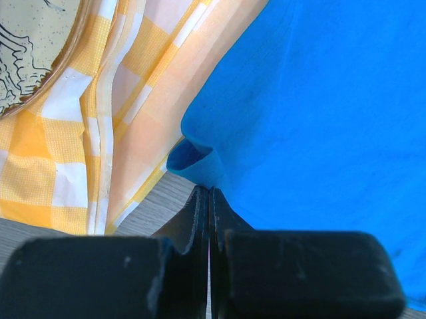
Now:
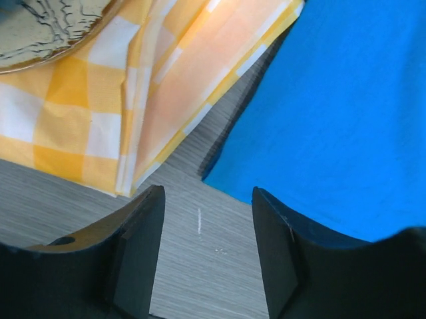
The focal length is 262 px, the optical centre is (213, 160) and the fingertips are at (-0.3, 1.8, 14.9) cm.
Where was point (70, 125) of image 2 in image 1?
[35, 176]
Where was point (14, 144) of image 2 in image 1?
out of view
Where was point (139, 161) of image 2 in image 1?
[116, 201]
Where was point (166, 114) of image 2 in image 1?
[141, 153]
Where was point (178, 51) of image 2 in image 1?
[147, 89]
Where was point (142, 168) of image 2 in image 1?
[120, 208]
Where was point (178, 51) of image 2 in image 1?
[147, 90]
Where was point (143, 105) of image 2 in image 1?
[110, 150]
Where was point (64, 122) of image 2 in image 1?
[29, 174]
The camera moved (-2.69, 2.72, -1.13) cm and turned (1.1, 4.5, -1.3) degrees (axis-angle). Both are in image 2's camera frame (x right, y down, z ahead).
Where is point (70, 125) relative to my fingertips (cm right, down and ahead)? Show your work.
Match in image 1: (35, 176)
Lens distortion: small
Without the rotation = (35, 176) rotated by (-1.1, -4.5, 1.3) degrees = (3, 178)
Parallax in x = 3 - 70 = -67 px
Pixels from centre = 3 - 213 = -210 px
Depth = (focal length · move right - pixels from centre · move ahead) / parallax = (262 · (-2.69) - (-210) · (-1.13)) / (-67) = (-704.78 - 237.3) / (-67) = -942.08 / (-67) = 14.1 cm
Right of the camera = (x - centre x) · depth / focal length = (70 - 213) · 14.1 / 262 = -7.7 cm
Down from the camera = (y - centre y) · depth / focal length = (125 - 160) · 14.1 / 262 = -1.9 cm
From the fingertips = (right, down, depth) - fingertips = (-7.7, -1.9, 14.1) - (-0.3, 1.8, 14.9) = (-7.4, -3.7, -0.8) cm
Between the fingers? no
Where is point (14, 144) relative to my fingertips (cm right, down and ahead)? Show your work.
Match in image 1: out of view, so can't triangulate
Depth by eye ≈ 13.3 cm
Right of the camera ≈ -10.3 cm
Down from the camera ≈ -0.8 cm
From the fingertips = (right, down, depth) - fingertips = (-10.3, -0.8, 13.3) - (-0.3, 1.8, 14.9) = (-10.0, -2.6, -1.6) cm
Between the fingers? no
